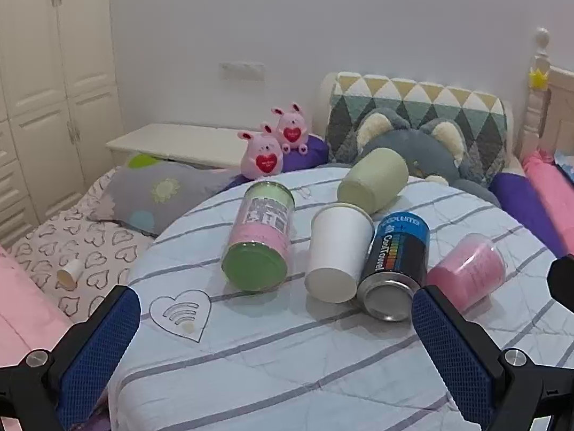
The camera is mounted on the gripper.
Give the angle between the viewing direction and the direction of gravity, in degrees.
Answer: 58 degrees
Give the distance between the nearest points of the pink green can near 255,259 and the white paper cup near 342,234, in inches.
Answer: 0.8 inches
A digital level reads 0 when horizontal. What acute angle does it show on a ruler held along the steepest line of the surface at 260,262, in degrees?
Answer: 87 degrees
